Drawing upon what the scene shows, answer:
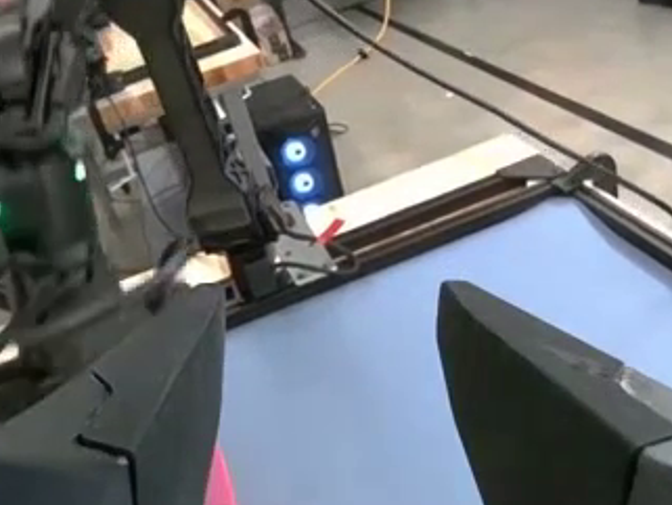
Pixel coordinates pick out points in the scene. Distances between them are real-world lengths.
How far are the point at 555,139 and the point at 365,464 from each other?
7.573ft

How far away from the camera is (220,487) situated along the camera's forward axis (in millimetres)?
545

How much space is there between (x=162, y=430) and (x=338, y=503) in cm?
50.8

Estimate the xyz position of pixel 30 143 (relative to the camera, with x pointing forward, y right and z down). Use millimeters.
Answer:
(333, -156, -55)

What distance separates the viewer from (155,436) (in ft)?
0.209

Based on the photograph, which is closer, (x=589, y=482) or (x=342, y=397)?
(x=589, y=482)

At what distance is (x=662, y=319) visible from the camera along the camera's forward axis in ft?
2.027

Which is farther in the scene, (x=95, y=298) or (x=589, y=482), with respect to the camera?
(x=95, y=298)

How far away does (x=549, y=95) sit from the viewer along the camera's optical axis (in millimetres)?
2960

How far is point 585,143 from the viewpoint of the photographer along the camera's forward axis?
255.3 cm

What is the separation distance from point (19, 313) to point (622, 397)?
13.26 inches

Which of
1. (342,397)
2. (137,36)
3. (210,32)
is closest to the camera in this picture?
(137,36)

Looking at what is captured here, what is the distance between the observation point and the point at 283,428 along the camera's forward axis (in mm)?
617

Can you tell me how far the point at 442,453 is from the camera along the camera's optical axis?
0.558 meters

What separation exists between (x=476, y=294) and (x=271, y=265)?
0.654 m

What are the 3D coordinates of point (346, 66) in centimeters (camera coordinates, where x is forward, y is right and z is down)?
(391.4, 5.6, -108.8)

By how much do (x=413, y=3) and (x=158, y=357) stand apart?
487.5cm

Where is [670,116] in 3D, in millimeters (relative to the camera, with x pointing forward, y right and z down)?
(2572, 1233, -507)

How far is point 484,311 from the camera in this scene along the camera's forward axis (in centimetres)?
9.6

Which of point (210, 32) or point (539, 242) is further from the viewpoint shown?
point (210, 32)

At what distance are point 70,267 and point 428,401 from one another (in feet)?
1.163

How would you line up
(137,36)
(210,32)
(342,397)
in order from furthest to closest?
1. (210,32)
2. (342,397)
3. (137,36)

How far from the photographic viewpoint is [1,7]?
37.4cm
